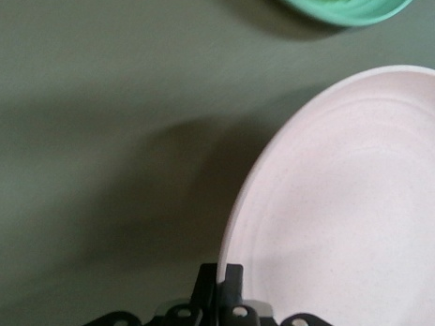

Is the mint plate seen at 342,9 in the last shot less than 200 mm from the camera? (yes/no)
no

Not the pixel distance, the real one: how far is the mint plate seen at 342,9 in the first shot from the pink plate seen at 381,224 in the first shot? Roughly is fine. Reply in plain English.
The distance is about 148 mm.

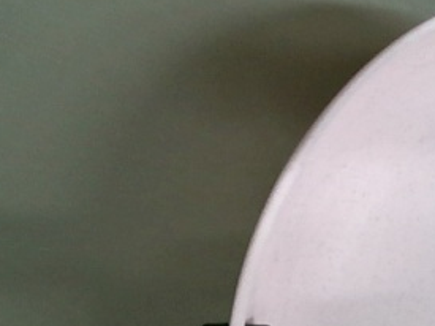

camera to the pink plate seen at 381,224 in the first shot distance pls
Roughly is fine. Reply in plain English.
Approximately 195 mm.

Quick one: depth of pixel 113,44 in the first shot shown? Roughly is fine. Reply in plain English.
I'd estimate 195 mm.

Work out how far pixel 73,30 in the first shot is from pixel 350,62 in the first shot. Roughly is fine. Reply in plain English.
approx 189 mm

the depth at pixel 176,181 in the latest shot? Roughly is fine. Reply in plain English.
250 mm or so.

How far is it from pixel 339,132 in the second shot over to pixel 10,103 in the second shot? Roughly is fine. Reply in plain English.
About 128 mm, straight-line.

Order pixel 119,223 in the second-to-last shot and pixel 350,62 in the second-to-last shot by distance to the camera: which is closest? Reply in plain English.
Looks like pixel 119,223 in the second-to-last shot.

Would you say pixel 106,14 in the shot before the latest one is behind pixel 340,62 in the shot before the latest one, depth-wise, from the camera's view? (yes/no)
no

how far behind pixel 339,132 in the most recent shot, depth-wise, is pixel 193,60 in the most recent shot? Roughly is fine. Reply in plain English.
63 mm, approximately.

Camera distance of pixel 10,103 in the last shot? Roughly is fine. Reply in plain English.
Roughly 236 mm from the viewpoint.

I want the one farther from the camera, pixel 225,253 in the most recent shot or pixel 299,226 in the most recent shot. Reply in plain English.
Pixel 225,253 in the most recent shot, it's more distant.

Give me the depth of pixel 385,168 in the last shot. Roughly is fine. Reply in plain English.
Pixel 385,168 in the last shot sits about 184 mm away.

